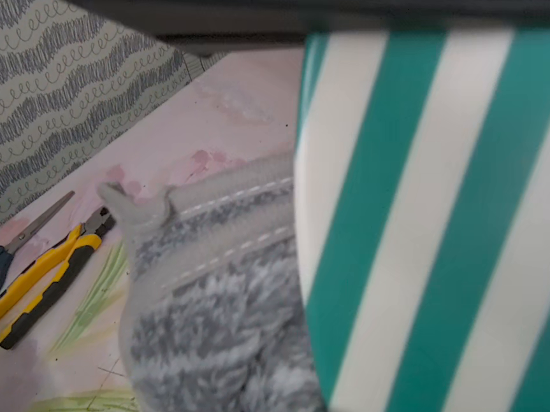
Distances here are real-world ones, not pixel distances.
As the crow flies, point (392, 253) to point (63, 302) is 0.426 m.
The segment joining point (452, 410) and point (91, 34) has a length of 0.560 m.
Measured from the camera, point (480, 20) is 0.067 m away.
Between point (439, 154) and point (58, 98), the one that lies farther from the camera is point (58, 98).
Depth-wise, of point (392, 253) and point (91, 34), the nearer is point (392, 253).
